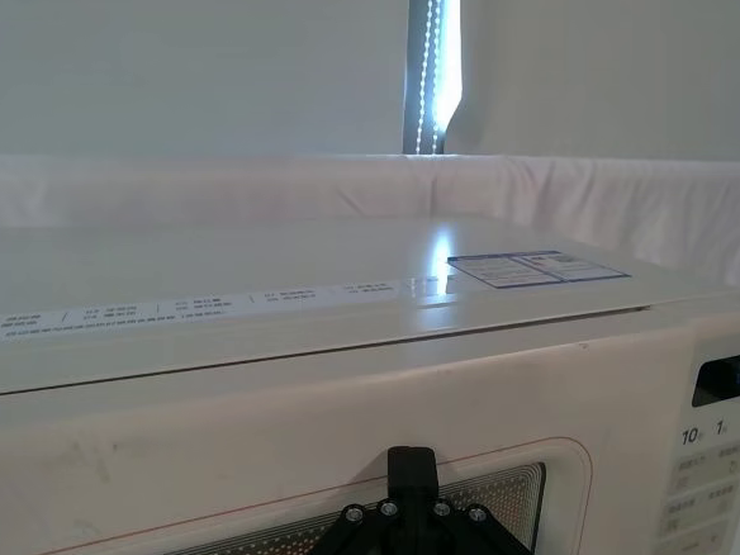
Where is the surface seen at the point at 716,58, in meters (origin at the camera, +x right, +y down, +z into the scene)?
(0.567, -0.358, 0.805)

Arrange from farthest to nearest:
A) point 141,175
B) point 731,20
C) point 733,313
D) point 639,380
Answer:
1. point 731,20
2. point 141,175
3. point 733,313
4. point 639,380

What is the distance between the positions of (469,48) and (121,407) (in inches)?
27.79

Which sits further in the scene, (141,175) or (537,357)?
(141,175)

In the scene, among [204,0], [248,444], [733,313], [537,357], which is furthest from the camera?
[204,0]

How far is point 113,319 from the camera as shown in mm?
204

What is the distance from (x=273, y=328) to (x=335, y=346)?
29mm

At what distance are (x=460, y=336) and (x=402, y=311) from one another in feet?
0.113

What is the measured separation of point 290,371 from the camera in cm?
17.2

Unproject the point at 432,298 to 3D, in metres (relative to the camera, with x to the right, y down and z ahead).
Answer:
(0.030, 0.010, 0.241)

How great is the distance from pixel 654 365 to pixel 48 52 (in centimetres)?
68.0

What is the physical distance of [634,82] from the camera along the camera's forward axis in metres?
0.793

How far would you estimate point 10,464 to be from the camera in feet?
0.485

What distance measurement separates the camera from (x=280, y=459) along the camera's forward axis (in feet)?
0.547

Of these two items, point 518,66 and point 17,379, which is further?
point 518,66

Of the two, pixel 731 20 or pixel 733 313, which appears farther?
pixel 731 20

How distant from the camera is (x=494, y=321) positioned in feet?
0.696

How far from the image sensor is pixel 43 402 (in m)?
0.156

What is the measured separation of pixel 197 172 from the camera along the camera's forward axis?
1.439 ft

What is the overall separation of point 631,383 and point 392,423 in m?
0.109

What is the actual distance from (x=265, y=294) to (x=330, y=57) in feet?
1.750

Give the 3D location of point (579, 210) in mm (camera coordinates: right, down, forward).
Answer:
(246, -78, 583)

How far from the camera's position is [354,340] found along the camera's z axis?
18.9cm
